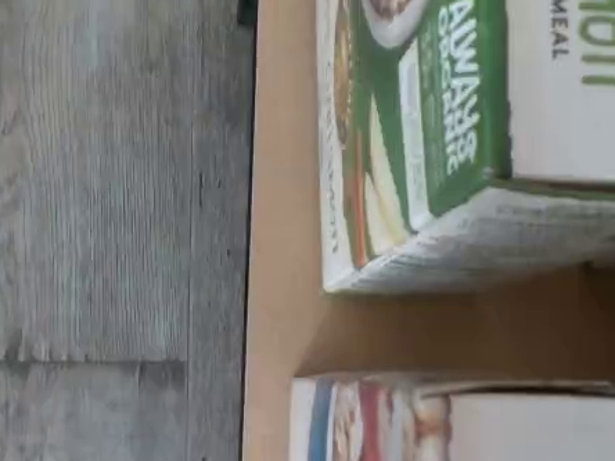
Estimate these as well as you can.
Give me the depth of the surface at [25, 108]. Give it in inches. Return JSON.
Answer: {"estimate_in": 16.5}
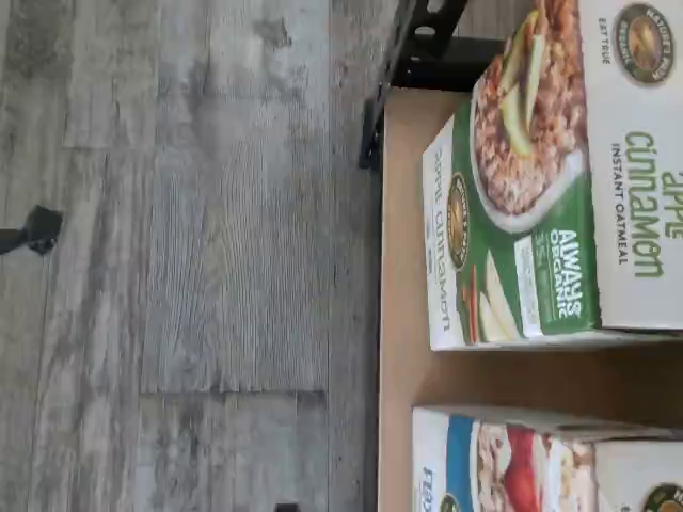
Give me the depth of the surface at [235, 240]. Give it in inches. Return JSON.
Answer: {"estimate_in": 18.9}
